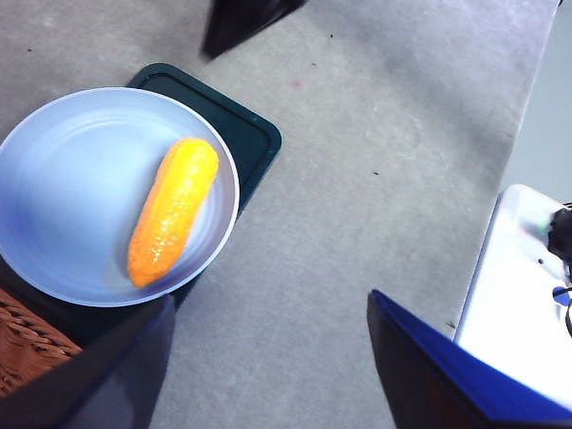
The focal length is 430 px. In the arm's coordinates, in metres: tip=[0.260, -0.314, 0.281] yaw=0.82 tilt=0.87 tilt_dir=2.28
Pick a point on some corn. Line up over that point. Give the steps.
Corn: pixel (171, 209)
Going straight down, the gripper lands at: (233, 394)
Gap right in the picture: about -0.059 m
Gap up in the picture: about 0.135 m
Picture right, in the arm's axes = (cos(yaw), sin(yaw)) = (cos(0.82), sin(0.82)) = (0.682, 0.731)
Picture up, in the arm's axes = (-sin(yaw), cos(yaw)) = (-0.731, 0.682)
Move = gap right * picture right + gap up * picture up = -0.059 * (0.682, 0.731) + 0.135 * (-0.731, 0.682) = (-0.139, 0.049) m
Goal = tip + move = (0.260, -0.314) + (-0.139, 0.049) = (0.121, -0.265) m
Distance to move = sqrt((-0.139)^2 + 0.049^2) = 0.147 m
Lined up already (within 0.02 m)? 0.147 >= 0.02, so no
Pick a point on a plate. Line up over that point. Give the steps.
Plate: pixel (55, 189)
Going straight down, the gripper lands at: (233, 394)
Gap right in the picture: about -0.165 m
Gap up in the picture: about 0.163 m
Picture right, in the arm's axes = (cos(yaw), sin(yaw)) = (cos(0.82), sin(0.82)) = (0.682, 0.731)
Picture up, in the arm's axes = (-sin(yaw), cos(yaw)) = (-0.731, 0.682)
Move = gap right * picture right + gap up * picture up = -0.165 * (0.682, 0.731) + 0.163 * (-0.731, 0.682) = (-0.232, -0.009) m
Goal = tip + move = (0.260, -0.314) + (-0.232, -0.009) = (0.028, -0.323) m
Distance to move = sqrt((-0.232)^2 + (-0.009)^2) = 0.232 m
Lined up already (within 0.02 m)? 0.232 >= 0.02, so no
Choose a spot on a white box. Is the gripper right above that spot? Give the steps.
White box: pixel (524, 286)
Going straight down, the gripper lands at: (233, 394)
Gap right in the picture: about 0.284 m
Gap up in the picture: about 0.101 m
Picture right, in the arm's axes = (cos(yaw), sin(yaw)) = (cos(0.82), sin(0.82)) = (0.682, 0.731)
Picture up, in the arm's axes = (-sin(yaw), cos(yaw)) = (-0.731, 0.682)
Move = gap right * picture right + gap up * picture up = 0.284 * (0.682, 0.731) + 0.101 * (-0.731, 0.682) = (0.120, 0.276) m
Goal = tip + move = (0.260, -0.314) + (0.120, 0.276) = (0.380, -0.038) m
Distance to move = sqrt(0.120^2 + 0.276^2) = 0.301 m
Lined up (within 0.02 m)? 0.301 >= 0.02, so no
